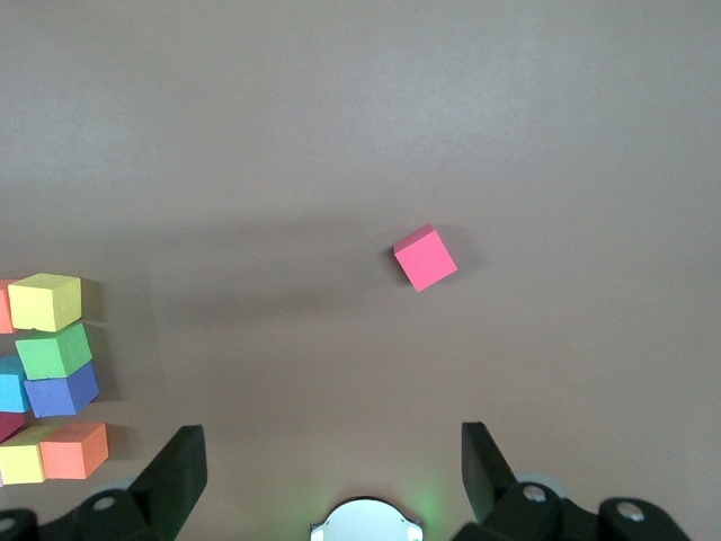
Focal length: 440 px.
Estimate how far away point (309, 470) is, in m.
0.708
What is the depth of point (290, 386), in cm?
66.9
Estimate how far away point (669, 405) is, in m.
0.658
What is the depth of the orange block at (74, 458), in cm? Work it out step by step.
Actual size ≈ 8.1 cm
Edge pixels: (74, 423), (74, 478)
Apparent size = 478 − 423 = 55 px
Distance from the camera = focal length × actual size ÷ apparent size = 440 × 8.1 ÷ 55 = 64.8 cm
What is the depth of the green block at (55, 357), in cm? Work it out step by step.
Actual size ≈ 6.4 cm
Edge pixels: (50, 333), (59, 377)
Apparent size = √((59 − 50)² + (377 − 333)²) = 45 px
Distance from the camera = focal length × actual size ÷ apparent size = 440 × 6.4 ÷ 45 = 62.6 cm
